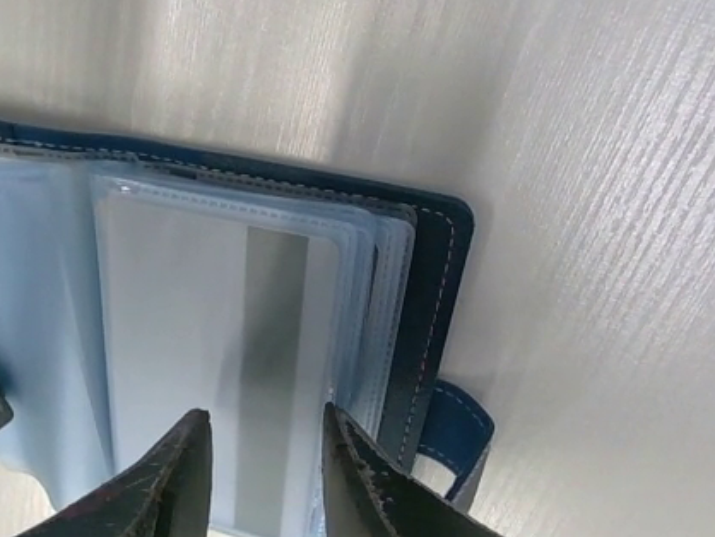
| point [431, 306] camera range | 15 cm |
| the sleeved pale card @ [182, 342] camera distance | 16 cm |
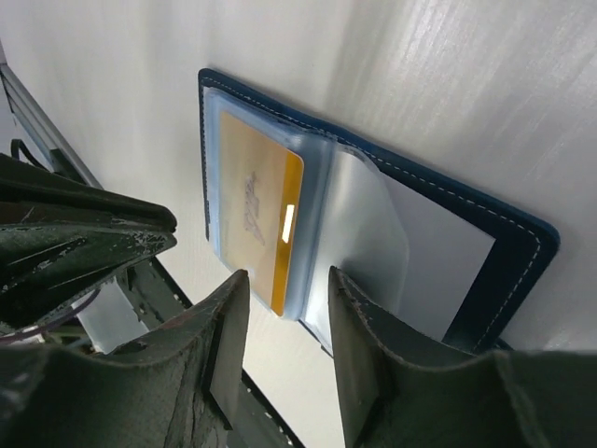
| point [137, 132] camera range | 26 cm |
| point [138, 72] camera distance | 22 cm |
